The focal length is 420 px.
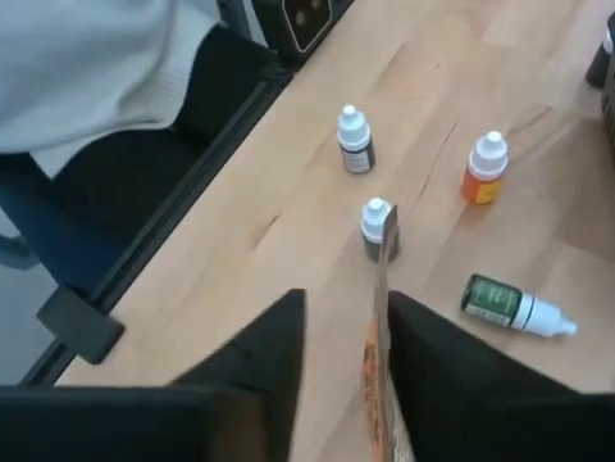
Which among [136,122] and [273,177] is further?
[136,122]

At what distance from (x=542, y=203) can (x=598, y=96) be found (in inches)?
3.09

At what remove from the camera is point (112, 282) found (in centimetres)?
25.9

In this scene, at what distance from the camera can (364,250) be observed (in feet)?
0.753

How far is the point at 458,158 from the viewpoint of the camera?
9.46 inches

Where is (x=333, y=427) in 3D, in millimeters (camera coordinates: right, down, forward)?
(13, 94, 196)

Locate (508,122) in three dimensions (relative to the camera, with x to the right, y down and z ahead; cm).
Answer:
(11.8, -6.4, 24.2)

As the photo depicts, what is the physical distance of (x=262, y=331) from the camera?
0.079 m

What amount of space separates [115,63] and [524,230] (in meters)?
0.542

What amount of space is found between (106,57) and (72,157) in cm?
15.7

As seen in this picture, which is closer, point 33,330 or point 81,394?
point 81,394

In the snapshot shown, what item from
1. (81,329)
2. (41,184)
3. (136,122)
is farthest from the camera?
(41,184)

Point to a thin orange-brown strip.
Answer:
(379, 366)

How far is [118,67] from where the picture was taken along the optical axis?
55.2cm

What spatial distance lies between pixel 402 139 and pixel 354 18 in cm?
11.7

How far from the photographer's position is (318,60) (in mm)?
298

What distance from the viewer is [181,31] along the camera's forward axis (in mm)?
597

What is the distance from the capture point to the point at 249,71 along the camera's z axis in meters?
0.582
